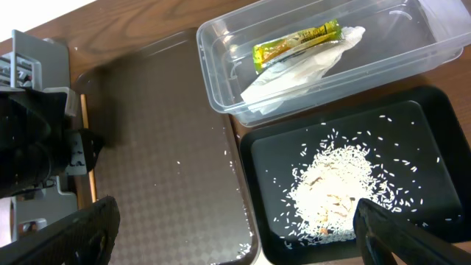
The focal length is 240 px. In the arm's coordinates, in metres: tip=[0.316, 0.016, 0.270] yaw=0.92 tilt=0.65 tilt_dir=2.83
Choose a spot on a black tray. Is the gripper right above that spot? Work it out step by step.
Black tray: at (430, 139)
Where the gripper would land: (279, 187)
Error right in the image ≈ 0.205 m
Error up in the image ≈ 0.066 m
Image right, in the arm's axes = (cos(yaw), sin(yaw)) = (cos(0.92), sin(0.92)) = (0.606, 0.796)
Image up, in the arm's axes = (-sin(yaw), cos(yaw)) = (-0.796, 0.606)
Move = error right * image right + error up * image up = 0.205 * (0.606, 0.796) + 0.066 * (-0.796, 0.606) = (0.072, 0.203) m
New position = tip + move = (0.316, 0.016) + (0.072, 0.203) = (0.388, 0.219) m
Length of the move = sqrt(0.072^2 + 0.203^2) = 0.215 m
Lined up (within 0.02 m)? 0.215 >= 0.02, so no
